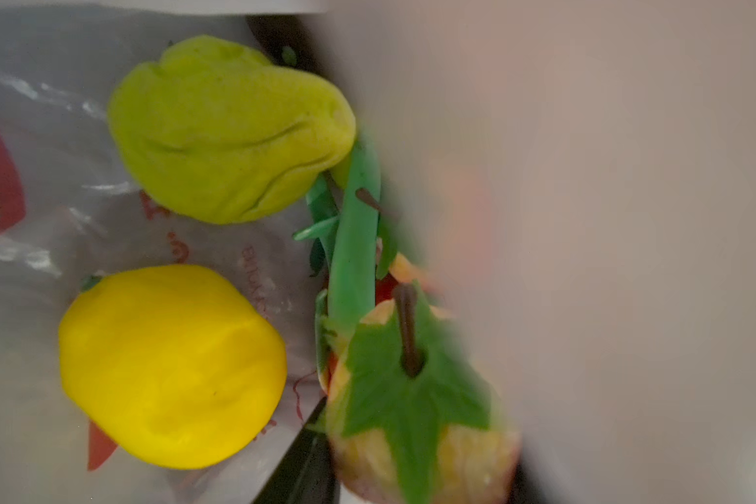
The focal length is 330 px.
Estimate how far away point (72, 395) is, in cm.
10.4
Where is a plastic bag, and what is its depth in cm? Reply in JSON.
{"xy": [48, 217], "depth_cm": 12.0}
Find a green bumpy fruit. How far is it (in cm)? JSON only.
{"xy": [228, 127], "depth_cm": 10.3}
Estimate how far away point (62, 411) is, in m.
0.135
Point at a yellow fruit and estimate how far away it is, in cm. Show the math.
Pixel: (173, 358)
Opposite edges: (95, 286), (250, 441)
Apparent size = sqrt((250 - 95)**2 + (441 - 286)**2) = 219 px
Real size ~ 7.8 cm
Depth = focal length * real size / apparent size = 330 * 7.8 / 219 = 11.8 cm
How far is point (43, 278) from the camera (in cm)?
12.2
